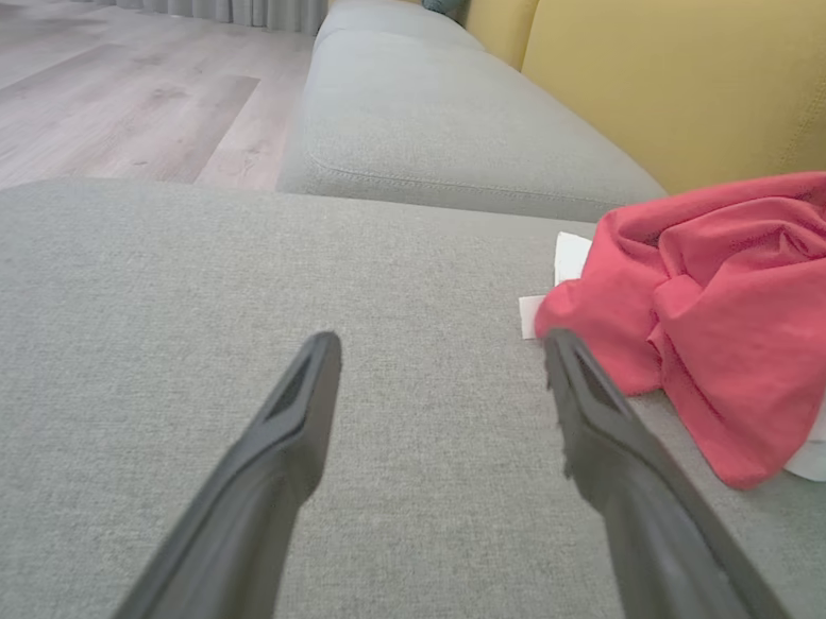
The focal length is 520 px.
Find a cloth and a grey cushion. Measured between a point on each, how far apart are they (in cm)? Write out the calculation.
Cloth: at (754, 271), depth: about 24.8 cm
Grey cushion: at (427, 127), depth: about 72.6 cm
Difference in the image plane: about 28.4 cm
Depth difference = 72.6 - 24.8 = 47.8 cm
Straight-line distance = sqrt(difference in the image plane^2 + depth difference^2) = sqrt(28.4^2 + 47.8^2) = 55.6 cm
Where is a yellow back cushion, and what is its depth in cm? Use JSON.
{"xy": [754, 64], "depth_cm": 69.4}
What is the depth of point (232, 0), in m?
3.271
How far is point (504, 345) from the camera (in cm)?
30.4
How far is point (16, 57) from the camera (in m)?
1.925
